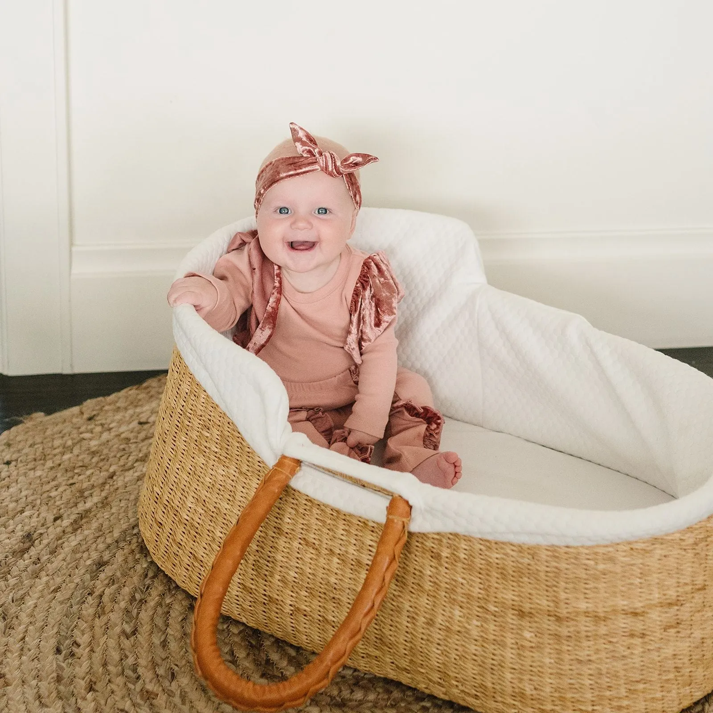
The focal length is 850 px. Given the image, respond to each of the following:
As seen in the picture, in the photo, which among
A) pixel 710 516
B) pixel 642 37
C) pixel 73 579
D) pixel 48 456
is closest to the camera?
pixel 710 516

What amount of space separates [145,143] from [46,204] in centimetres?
21

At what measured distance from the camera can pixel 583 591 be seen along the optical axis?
2.76 feet

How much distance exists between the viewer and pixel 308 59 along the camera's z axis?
1498 millimetres

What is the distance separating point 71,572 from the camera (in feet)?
3.72

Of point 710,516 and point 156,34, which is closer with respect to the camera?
point 710,516

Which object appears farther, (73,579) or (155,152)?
(155,152)

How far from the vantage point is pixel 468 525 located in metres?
0.84

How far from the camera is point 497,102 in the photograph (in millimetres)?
1600

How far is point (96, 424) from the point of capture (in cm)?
146

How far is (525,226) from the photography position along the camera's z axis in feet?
5.68

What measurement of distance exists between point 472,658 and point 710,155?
1265 mm

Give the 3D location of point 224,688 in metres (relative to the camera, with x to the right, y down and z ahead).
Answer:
(-0.13, 0.32, 0.82)

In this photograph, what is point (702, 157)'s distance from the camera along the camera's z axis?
68.7 inches

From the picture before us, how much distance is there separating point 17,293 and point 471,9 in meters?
0.97

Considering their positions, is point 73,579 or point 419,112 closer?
point 73,579

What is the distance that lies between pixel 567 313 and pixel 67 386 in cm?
93

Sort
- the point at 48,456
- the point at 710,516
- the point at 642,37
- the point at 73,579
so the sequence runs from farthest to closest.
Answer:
the point at 642,37 → the point at 48,456 → the point at 73,579 → the point at 710,516

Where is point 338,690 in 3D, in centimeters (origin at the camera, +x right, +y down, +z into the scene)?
(-2, 39, 99)

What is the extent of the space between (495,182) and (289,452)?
94 centimetres

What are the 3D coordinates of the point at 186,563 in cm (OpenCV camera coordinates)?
(-22, 26, 109)

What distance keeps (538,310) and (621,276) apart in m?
0.60

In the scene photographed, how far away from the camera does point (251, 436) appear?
0.96 metres
